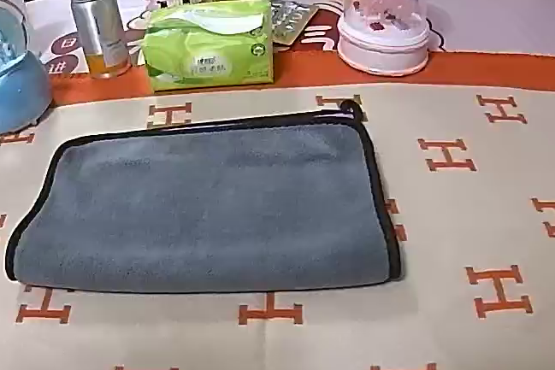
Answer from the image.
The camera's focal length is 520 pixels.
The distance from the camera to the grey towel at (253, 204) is 41.4 cm.
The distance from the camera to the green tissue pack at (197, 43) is 50.2 cm.
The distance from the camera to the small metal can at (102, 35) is 55.1 cm.
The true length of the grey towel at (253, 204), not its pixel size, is 29.4 cm.
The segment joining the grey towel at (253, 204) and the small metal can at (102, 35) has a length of 29.3 cm.
